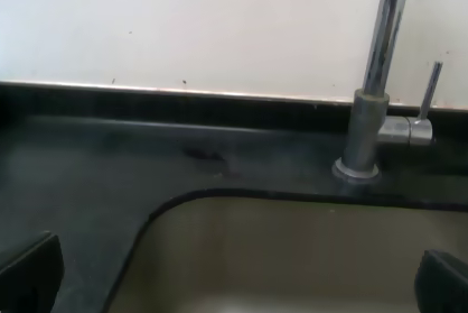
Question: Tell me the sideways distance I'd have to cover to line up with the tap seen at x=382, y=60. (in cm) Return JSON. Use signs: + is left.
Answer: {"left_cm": -14.0}

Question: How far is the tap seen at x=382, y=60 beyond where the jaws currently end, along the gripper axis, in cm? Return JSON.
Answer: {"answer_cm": 29.6}

